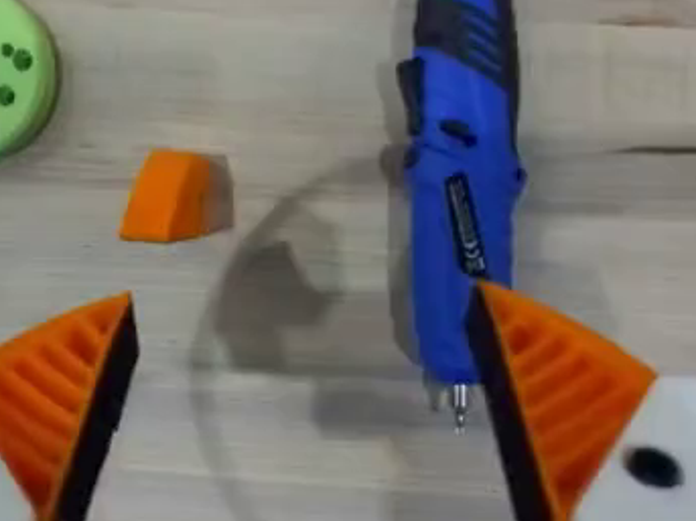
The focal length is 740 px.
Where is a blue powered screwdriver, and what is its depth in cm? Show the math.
Position in the image: (465, 173)
Opposite edges: (408, 183), (523, 176)
Size in pixels = √((523 − 408)² + (183 − 176)²) = 115 px
True size ≈ 5.2 cm
Depth = focal length × true size / size in pixels = 740 × 5.2 / 115 = 33.5 cm
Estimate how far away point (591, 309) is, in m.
0.367
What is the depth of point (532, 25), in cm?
35.9
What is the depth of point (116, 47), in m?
0.372
